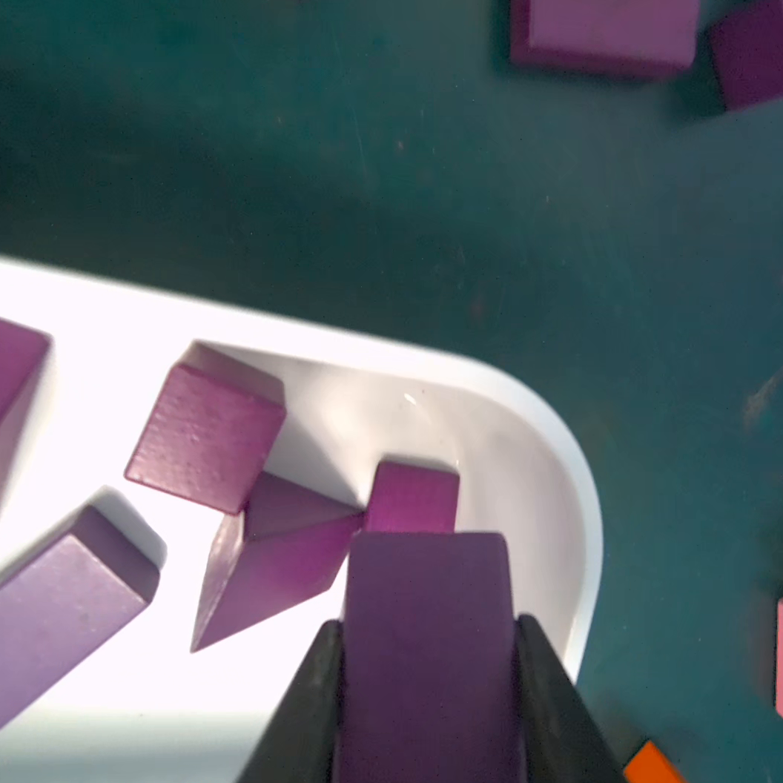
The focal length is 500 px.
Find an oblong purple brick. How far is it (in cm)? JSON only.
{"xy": [428, 763], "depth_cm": 7.4}
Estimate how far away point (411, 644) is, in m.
0.080
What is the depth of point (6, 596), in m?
0.125
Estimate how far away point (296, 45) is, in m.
0.139
